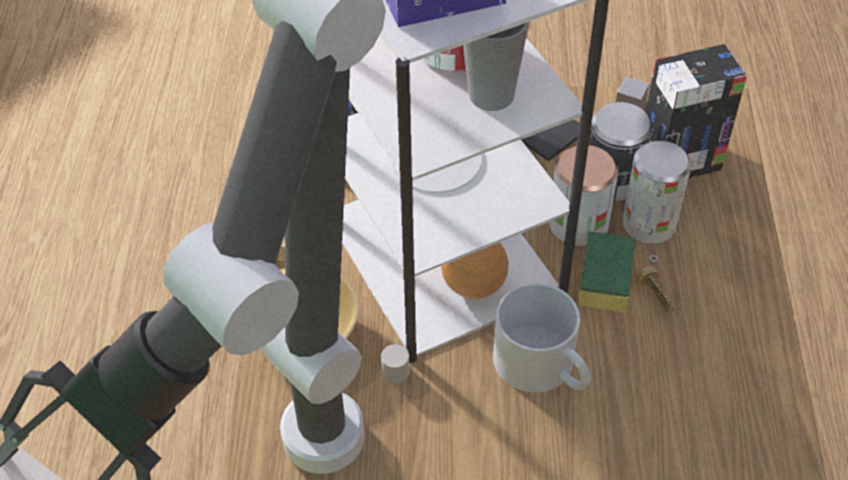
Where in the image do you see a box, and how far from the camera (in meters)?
[696,104], 1.436 meters

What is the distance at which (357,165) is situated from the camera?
1.35m

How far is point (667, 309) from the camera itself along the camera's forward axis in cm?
139.8

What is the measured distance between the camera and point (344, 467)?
1282 mm

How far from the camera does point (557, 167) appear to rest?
4.639ft

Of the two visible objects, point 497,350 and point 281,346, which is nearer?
point 281,346

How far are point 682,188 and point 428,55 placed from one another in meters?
0.49

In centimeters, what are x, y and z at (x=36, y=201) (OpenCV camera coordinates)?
(-80.9, -8.0, 249.4)

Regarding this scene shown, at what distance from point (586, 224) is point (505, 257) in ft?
0.39

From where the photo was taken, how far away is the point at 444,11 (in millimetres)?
1049

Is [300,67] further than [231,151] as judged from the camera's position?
No

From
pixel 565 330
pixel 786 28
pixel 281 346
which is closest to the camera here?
pixel 281 346

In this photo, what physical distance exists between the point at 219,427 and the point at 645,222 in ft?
3.33

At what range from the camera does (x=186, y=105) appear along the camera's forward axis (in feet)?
8.76

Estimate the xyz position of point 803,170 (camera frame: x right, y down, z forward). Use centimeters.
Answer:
(80.4, -14.7, 253.0)

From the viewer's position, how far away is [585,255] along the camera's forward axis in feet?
4.66

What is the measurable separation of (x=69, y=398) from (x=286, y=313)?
19.0cm

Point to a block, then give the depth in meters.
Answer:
[633, 92], 1.599 meters

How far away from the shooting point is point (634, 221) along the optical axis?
4.779 ft
